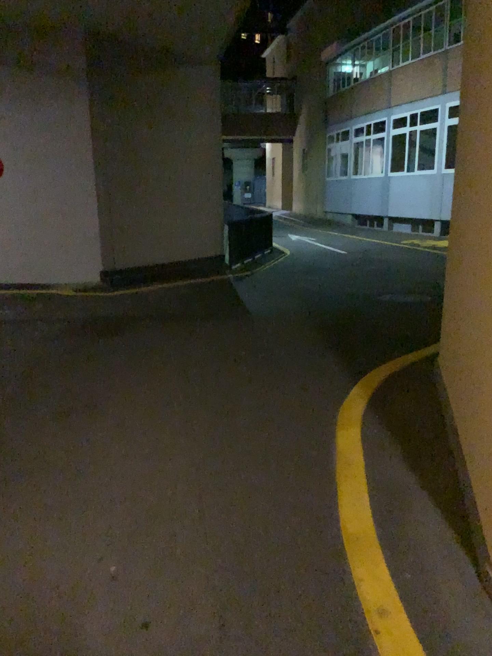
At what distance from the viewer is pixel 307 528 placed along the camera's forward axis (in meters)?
2.44

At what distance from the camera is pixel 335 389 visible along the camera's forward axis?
4113 millimetres

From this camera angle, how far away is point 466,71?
3158mm

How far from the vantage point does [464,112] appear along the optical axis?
128 inches

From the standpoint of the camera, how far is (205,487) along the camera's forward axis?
2793mm

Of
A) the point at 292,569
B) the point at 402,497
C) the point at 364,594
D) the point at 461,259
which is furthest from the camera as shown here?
the point at 461,259

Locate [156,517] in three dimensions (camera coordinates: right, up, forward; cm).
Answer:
(-41, -92, 253)

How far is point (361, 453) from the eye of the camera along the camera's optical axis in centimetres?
310

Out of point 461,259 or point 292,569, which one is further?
point 461,259

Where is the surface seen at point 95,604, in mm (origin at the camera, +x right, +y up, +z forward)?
(-555, -1050, 2008)

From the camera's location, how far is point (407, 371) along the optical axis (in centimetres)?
449

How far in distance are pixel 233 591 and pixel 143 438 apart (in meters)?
1.43

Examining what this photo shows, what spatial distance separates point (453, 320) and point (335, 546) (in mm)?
1859

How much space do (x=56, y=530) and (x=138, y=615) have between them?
66cm

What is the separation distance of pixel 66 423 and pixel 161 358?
142cm

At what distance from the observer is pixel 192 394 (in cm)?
405

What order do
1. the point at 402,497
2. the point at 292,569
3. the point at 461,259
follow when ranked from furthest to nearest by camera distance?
the point at 461,259, the point at 402,497, the point at 292,569

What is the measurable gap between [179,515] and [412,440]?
149 centimetres

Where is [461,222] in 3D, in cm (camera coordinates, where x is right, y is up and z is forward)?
(138, 63, 347)

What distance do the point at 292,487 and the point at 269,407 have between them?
105 cm

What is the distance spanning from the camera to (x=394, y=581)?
2102 millimetres

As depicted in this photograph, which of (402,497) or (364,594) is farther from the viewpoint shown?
(402,497)

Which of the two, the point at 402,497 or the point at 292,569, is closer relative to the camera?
the point at 292,569
